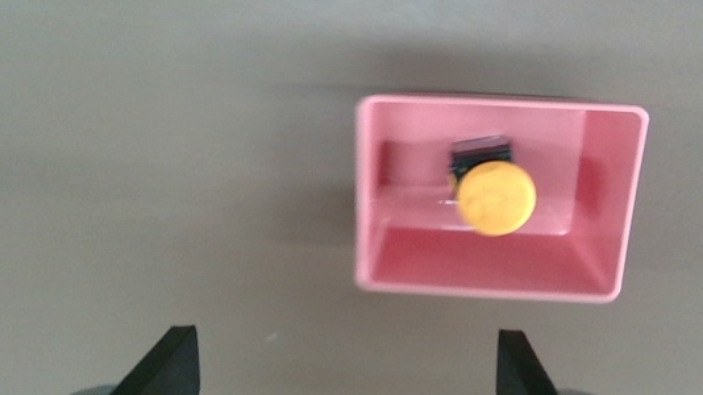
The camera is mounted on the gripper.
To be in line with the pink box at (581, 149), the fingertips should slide 138 millimetres right.
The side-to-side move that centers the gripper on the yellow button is 67 millimetres right.
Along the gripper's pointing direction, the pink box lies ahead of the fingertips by 170 millimetres.
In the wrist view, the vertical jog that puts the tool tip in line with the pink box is 45 millimetres up.
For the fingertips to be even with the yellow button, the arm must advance 98 millimetres.
